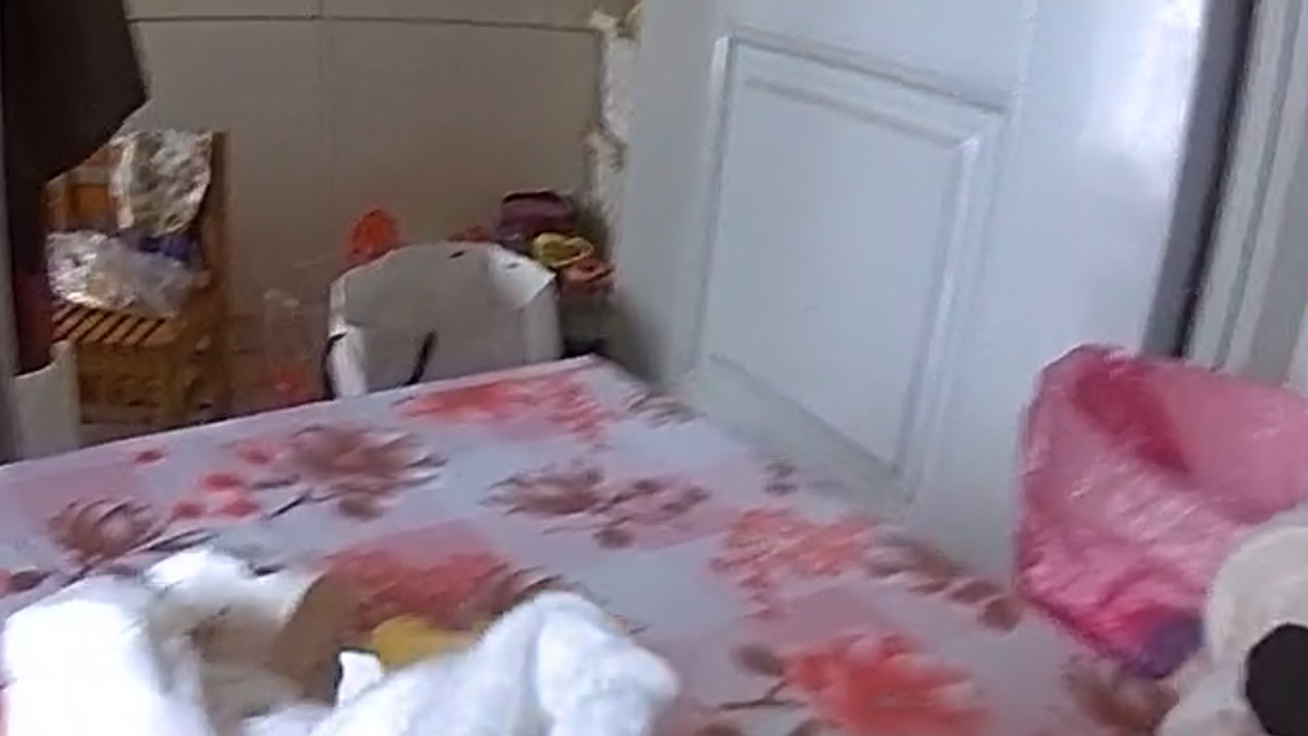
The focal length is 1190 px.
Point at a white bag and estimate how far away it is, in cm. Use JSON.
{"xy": [423, 310], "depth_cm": 171.0}
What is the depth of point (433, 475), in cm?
53.8
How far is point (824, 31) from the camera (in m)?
1.244
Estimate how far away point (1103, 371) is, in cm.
53.8
